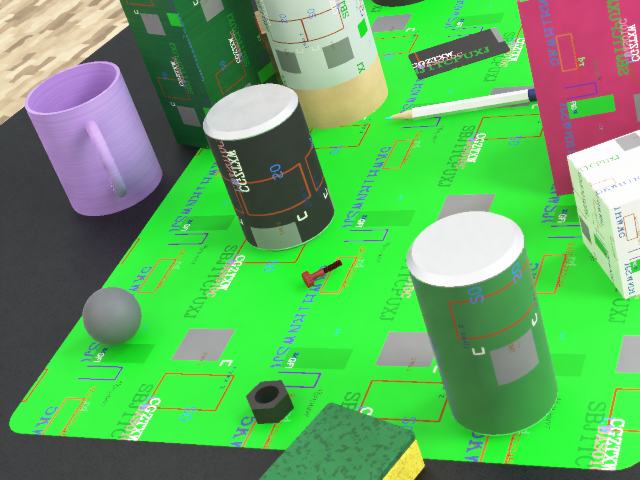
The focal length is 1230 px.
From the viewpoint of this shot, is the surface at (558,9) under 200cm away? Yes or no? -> Yes.
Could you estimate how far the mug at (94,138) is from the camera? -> 99.4cm.
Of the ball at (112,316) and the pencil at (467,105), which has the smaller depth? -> The ball.
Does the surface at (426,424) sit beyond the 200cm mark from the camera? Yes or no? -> No.
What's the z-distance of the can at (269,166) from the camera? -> 89.4cm.
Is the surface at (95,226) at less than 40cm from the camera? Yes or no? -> No.
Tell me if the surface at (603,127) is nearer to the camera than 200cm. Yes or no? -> Yes.
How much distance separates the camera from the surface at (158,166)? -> 108.6cm.
